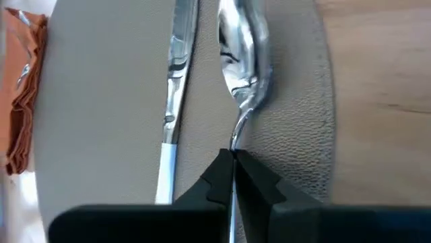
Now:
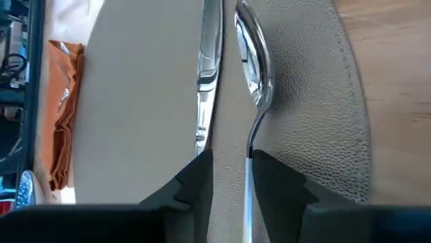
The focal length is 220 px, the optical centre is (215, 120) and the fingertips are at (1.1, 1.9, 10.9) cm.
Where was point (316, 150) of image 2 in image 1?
[287, 150]
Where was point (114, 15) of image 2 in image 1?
out of view
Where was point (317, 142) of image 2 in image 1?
[289, 141]
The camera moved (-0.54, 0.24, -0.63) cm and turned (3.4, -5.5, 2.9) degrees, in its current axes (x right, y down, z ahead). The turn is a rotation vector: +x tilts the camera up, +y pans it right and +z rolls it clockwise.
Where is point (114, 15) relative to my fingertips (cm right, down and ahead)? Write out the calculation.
In image 1: out of view, so can't triangulate
Estimated depth ≈ 25.4 cm
Right of the camera = (x − centre x) × depth / focal length = (114 − 215) × 25.4 / 220 = -11.7 cm
Down from the camera = (y − centre y) × depth / focal length = (15 − 120) × 25.4 / 220 = -12.1 cm
From the fingertips = (right, down, depth) − fingertips = (-11.7, -12.1, 25.4) − (1.1, 1.9, 10.9) = (-12.8, -14.0, 14.5) cm
Between the fingers? no
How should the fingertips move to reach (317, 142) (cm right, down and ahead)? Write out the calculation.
In image 1: (289, 141)
Lens distortion: small
With the camera's turn undone = (289, 141) rotated by (-3.4, 5.5, -2.9) degrees = (315, 151)
Parallax in y = 151 − 142 = 9 px, too small to triangulate
Estimated depth ≈ 10.0 cm
Right of the camera = (x − centre x) × depth / focal length = (317 − 215) × 10.0 / 220 = 4.6 cm
Down from the camera = (y − centre y) × depth / focal length = (142 − 120) × 10.0 / 220 = 1.0 cm
From the fingertips = (right, down, depth) − fingertips = (4.6, 1.0, 10.0) − (1.1, 1.9, 10.9) = (3.5, -0.9, -0.9) cm
Between the fingers? maybe
